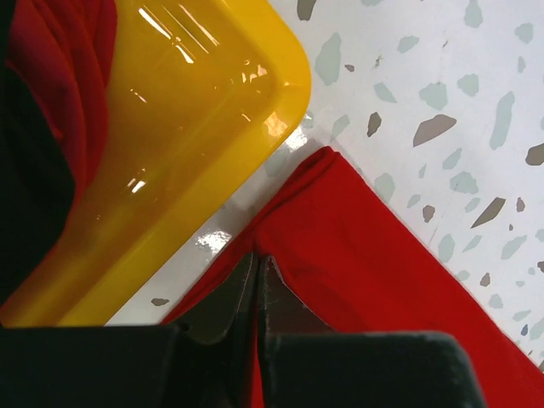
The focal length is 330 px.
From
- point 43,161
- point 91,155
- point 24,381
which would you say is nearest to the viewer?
point 24,381

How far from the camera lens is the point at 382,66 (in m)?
0.16

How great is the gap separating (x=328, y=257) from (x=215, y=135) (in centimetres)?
9.3

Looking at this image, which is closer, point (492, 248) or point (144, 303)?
point (144, 303)

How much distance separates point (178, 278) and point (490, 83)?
199mm

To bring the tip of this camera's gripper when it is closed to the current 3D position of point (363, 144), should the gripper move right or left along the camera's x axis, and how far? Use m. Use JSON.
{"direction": "right", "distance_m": 0.053}

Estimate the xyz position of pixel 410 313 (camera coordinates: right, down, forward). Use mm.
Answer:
(89, 71, 220)

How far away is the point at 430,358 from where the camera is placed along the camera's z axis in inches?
1.26

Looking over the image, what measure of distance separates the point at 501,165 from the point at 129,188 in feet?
0.69

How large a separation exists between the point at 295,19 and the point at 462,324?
22.6 cm

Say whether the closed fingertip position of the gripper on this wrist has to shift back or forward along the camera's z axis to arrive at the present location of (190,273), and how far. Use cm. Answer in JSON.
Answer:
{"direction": "forward", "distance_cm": 2.9}

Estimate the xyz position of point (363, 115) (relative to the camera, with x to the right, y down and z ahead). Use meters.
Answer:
(0.044, -0.047, 0.169)

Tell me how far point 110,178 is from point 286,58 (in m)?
0.10

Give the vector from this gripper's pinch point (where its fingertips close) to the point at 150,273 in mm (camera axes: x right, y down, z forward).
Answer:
(-33, -3, -42)

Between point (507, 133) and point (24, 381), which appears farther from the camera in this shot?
point (507, 133)

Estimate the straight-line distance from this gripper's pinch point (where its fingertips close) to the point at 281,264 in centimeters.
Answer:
3.8

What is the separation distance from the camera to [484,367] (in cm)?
25.4

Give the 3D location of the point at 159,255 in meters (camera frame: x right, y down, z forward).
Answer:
(-0.038, 0.015, 0.105)

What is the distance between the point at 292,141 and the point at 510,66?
0.419 feet

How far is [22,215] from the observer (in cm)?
6.7

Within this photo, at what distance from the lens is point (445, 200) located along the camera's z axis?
7.81 inches

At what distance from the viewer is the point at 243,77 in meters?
0.15

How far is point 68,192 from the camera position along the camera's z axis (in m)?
0.08

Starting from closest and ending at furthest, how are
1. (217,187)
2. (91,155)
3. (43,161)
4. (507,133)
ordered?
(43,161) < (217,187) < (91,155) < (507,133)

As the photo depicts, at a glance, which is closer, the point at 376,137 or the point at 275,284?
the point at 275,284

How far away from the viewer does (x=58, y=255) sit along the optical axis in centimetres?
15.6

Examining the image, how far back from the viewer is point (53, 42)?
0.09 metres
